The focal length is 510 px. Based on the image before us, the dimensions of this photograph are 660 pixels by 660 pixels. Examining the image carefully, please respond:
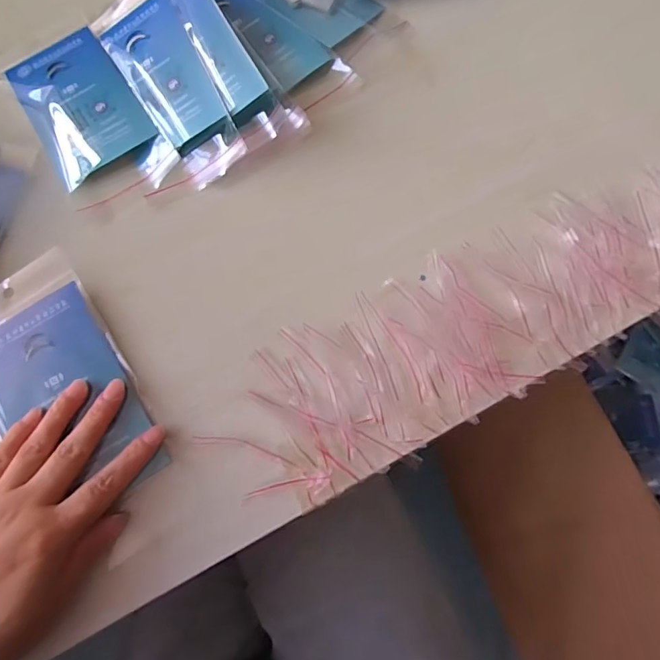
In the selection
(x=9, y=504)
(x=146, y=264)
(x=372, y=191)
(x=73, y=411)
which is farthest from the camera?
(x=372, y=191)

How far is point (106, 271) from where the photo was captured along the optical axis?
0.335 m

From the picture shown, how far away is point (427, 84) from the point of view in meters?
0.401

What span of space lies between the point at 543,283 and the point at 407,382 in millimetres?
117

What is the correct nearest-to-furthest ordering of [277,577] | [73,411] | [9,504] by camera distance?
[9,504]
[73,411]
[277,577]

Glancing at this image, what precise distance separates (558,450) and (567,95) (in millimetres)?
512

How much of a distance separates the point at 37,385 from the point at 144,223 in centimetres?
13.0

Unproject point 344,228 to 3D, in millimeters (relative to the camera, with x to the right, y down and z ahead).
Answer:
(9, -75, 369)

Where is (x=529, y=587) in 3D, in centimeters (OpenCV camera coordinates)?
(25.9, 33.8, 80.5)

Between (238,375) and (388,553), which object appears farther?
(388,553)

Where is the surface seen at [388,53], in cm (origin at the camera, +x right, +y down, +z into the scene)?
(4.9, -23.4, 41.1)

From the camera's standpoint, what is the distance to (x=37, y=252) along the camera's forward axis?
33.2cm

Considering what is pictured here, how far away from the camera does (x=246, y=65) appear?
0.351 meters

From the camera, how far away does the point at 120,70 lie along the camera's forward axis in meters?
0.371

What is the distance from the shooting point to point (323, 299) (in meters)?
0.356

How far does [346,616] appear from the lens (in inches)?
17.57

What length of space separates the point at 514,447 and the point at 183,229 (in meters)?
0.616

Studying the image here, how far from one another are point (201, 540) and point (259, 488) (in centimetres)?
4.3

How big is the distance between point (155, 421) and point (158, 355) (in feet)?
0.135

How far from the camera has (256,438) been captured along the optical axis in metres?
0.330

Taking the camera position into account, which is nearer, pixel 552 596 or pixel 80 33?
pixel 80 33

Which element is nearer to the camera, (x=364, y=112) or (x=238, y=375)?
(x=238, y=375)

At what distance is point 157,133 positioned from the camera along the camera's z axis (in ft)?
1.181
